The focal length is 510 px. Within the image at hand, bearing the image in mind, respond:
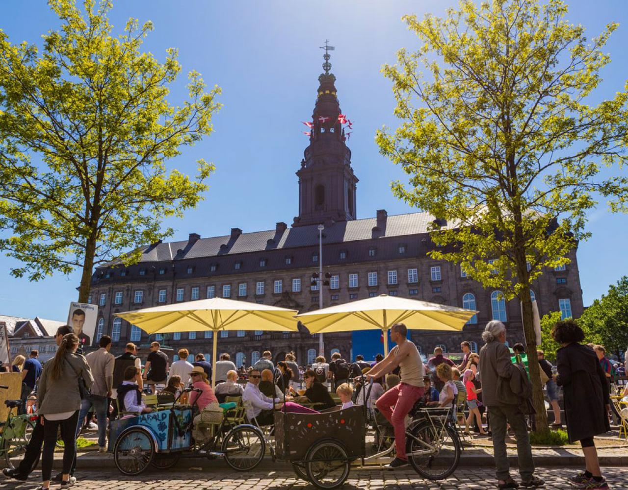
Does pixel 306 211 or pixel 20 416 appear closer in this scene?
pixel 20 416

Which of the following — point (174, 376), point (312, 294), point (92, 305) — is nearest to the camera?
point (174, 376)

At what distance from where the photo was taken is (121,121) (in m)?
13.2

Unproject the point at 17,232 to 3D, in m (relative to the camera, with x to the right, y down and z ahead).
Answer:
(-7.62, -0.33, 13.23)

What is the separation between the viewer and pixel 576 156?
446 inches

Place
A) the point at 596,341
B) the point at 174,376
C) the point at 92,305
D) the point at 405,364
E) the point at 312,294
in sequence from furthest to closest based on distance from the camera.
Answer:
the point at 312,294, the point at 596,341, the point at 92,305, the point at 174,376, the point at 405,364

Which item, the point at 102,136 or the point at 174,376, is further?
the point at 102,136

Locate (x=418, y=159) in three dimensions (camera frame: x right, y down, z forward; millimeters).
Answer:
(2581, -2098, 12672)

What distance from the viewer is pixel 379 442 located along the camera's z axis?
25.5 feet

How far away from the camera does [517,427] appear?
6328 mm

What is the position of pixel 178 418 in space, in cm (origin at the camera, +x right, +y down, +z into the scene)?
(-208, 266, 788)

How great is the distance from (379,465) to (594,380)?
2.97 metres

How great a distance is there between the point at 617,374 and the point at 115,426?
764 inches

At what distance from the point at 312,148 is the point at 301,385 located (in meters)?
51.9

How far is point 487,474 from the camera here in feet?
23.8

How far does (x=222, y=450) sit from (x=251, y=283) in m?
56.9

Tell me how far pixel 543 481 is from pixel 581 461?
2.29 m

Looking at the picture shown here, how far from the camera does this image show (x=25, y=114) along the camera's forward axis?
12.7m

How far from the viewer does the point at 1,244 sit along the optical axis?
13.4 metres

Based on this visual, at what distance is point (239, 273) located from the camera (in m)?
65.2

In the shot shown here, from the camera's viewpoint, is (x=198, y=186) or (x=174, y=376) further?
(x=198, y=186)

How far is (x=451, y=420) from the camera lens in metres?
8.09

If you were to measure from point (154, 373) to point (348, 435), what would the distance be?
305 inches
